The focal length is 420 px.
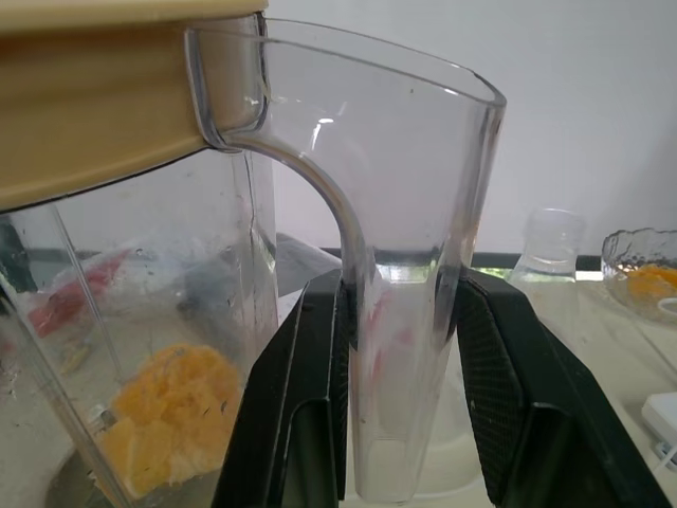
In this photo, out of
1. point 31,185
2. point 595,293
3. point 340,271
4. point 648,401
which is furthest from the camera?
point 595,293

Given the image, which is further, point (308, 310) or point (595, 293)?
point (595, 293)

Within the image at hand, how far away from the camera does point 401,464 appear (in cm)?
10.6

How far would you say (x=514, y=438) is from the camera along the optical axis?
6.1 centimetres

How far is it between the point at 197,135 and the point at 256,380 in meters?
0.042

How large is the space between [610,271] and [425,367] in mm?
562

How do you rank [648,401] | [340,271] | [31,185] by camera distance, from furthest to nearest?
[648,401] > [340,271] > [31,185]

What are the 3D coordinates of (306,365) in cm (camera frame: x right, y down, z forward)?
(-0.4, 1.7, 6.4)

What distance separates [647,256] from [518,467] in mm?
622

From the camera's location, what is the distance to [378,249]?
7.6 centimetres

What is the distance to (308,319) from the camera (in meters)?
0.070

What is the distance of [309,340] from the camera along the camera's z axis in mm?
67

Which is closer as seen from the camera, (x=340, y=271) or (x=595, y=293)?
(x=340, y=271)

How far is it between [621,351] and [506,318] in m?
0.481

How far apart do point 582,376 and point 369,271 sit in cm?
3.8

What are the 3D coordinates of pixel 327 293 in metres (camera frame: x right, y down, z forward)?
(-0.001, 0.007, 0.076)

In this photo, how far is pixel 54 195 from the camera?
0.206ft

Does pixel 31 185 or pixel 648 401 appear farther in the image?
pixel 648 401

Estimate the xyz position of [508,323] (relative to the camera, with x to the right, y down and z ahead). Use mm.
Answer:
(29, 11, 68)

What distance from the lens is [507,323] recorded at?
0.224 ft

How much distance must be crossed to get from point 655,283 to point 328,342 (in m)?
0.603

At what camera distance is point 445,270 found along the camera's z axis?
2.97 inches

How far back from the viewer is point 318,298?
2.93 inches
